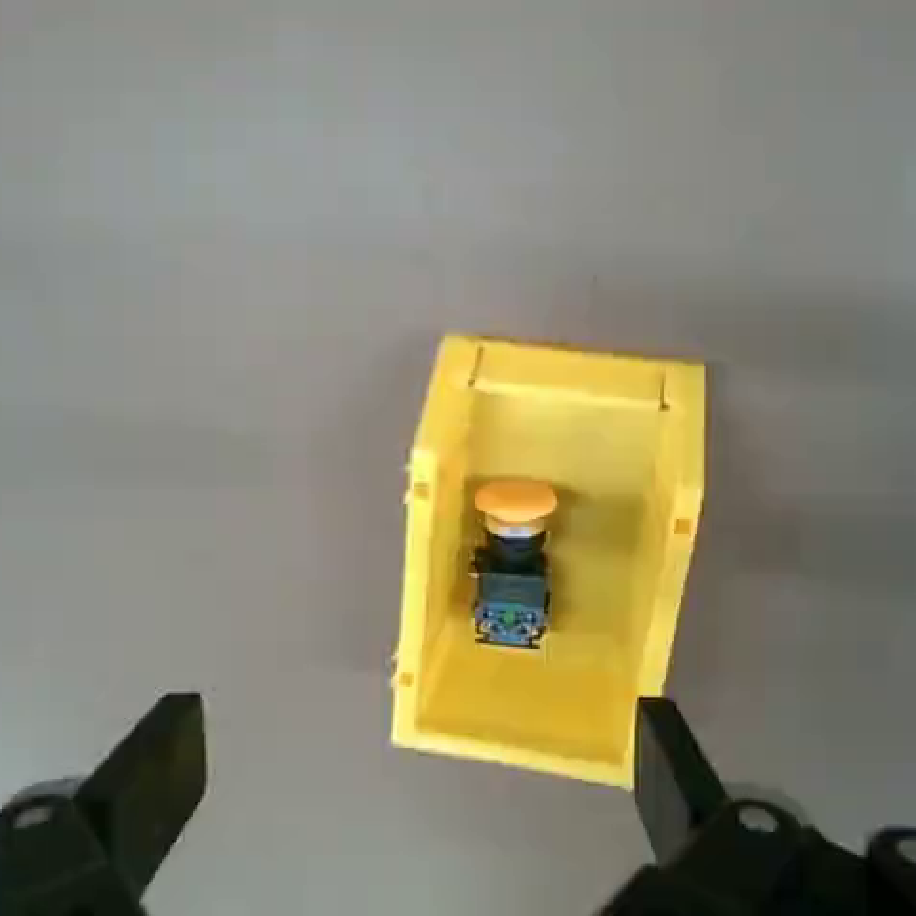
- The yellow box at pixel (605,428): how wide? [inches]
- 4.5 inches
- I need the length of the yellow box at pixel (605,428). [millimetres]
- 191 millimetres
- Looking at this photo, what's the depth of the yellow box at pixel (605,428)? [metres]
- 0.357 metres
